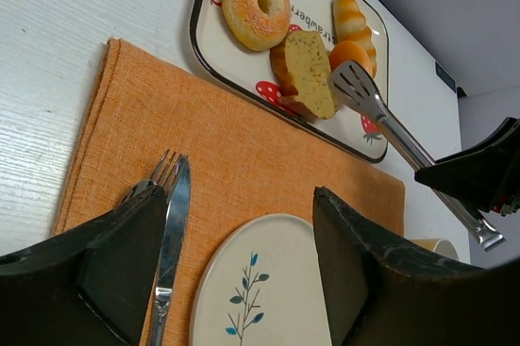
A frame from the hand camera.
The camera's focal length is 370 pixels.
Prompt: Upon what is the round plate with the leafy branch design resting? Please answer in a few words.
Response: On an orange cloth

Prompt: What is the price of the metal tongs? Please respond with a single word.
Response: Unknown

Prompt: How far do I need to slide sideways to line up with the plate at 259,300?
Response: Seen from the wrist camera, the plate at 259,300 is offset from the fingertips by 1.2cm to the right.

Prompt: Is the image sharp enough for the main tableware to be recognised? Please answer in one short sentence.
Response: Yes, the image is sharp enough for the main tableware to be recognised.

